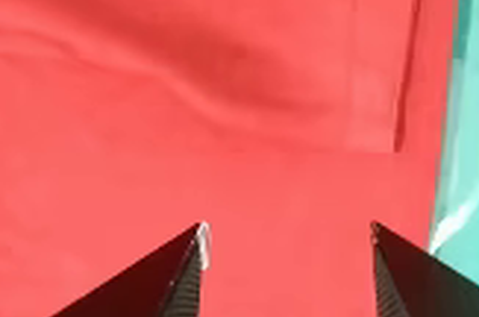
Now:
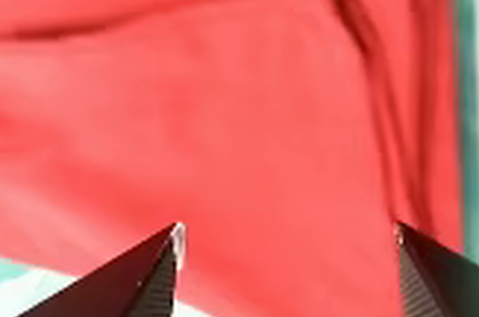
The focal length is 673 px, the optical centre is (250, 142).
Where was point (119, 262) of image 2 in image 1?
on the gripper
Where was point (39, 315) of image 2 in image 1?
on the gripper
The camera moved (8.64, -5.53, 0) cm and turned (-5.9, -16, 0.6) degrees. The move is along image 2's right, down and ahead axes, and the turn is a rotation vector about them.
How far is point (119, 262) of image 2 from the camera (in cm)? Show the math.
Same point in image 1: it moves with the camera, so can't triangulate
Estimated depth ≈ 14.0 cm
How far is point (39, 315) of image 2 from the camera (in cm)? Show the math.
Same point in image 1: it moves with the camera, so can't triangulate
Estimated depth ≈ 11.5 cm
